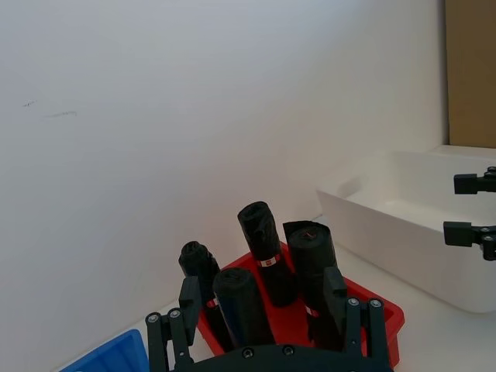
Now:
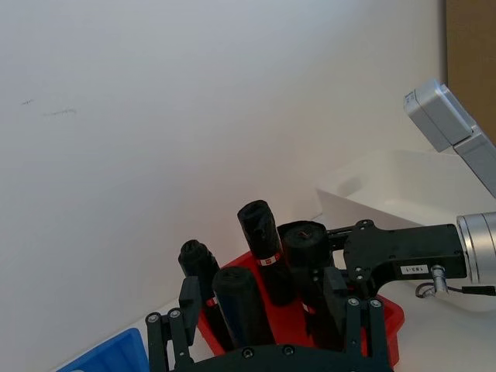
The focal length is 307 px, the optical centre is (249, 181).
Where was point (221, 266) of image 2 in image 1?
[221, 268]
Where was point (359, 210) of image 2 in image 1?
[359, 211]
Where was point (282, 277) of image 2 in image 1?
[282, 278]
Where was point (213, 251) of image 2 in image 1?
[213, 252]
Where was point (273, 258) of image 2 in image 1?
[273, 259]
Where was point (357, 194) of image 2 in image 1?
[357, 195]
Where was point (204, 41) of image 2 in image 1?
[204, 43]
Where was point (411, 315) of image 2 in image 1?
[411, 315]
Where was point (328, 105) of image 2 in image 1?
[327, 107]
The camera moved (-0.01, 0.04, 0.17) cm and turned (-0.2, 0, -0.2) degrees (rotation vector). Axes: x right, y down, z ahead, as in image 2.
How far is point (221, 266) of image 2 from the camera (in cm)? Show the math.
Same point in image 1: (221, 268)
Lens distortion: small
Without the rotation = (221, 268) rotated by (0.2, 0, 0.2) degrees = (221, 267)
Disparity in y = 267 - 266 = 1 px, too small to triangulate
Depth ≈ 57.2 cm
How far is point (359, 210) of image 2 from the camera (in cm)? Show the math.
Same point in image 1: (359, 211)
Lens distortion: small
Without the rotation = (359, 211) rotated by (0.2, 0, 0.2) degrees = (359, 210)
Disparity in x = 359 - 359 = 0 px, too small to triangulate
Depth ≈ 44.3 cm
